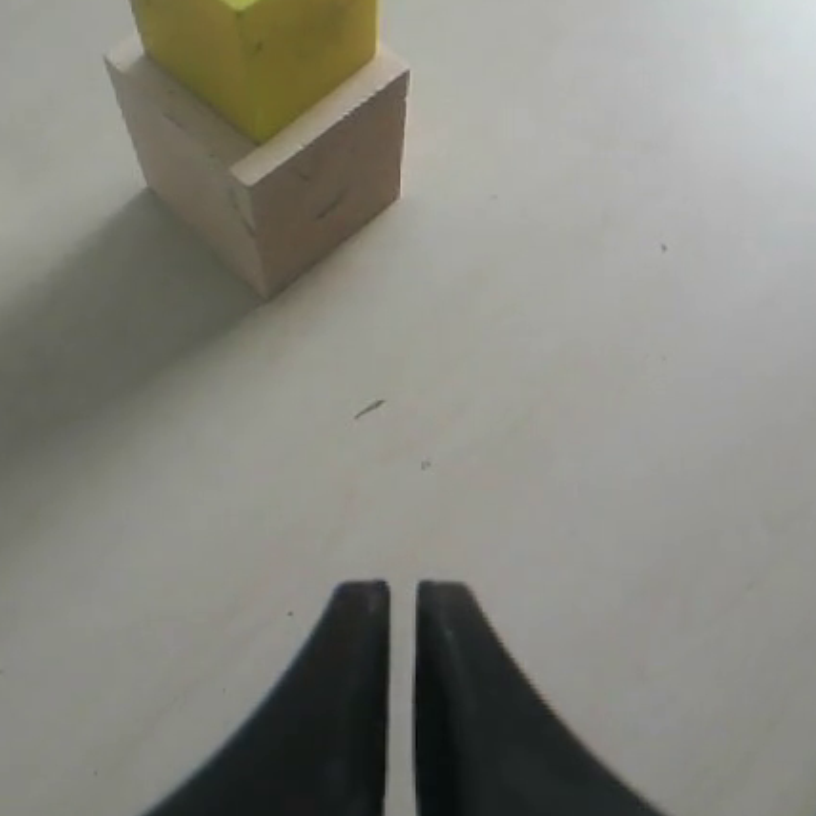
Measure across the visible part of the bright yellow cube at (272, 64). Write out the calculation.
Physical size ≈ 7.2 cm
Edge pixels: (159, 64), (365, 64)
Size in the image = 365 − 159 = 206 px
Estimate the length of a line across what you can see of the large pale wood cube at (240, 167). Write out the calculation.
Physical size ≈ 10.6 cm
Edge pixels: (141, 164), (398, 174)
Size in the image = √((398 − 141)² + (174 − 164)²) = 257 px
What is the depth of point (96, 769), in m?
0.318
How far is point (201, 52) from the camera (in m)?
0.306
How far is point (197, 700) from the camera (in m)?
0.328
